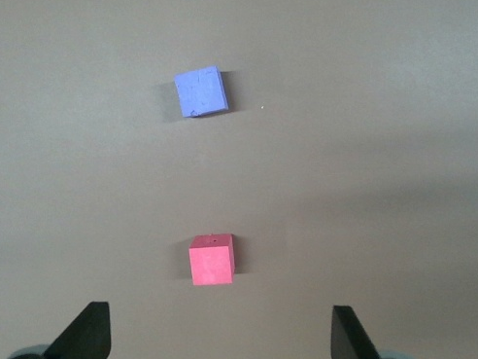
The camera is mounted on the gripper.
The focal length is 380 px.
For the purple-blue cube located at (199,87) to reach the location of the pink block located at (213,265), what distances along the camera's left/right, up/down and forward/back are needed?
0.015m to the right; 0.254m down; 0.043m forward

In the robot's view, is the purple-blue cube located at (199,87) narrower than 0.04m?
no

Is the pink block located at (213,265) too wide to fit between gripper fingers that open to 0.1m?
no

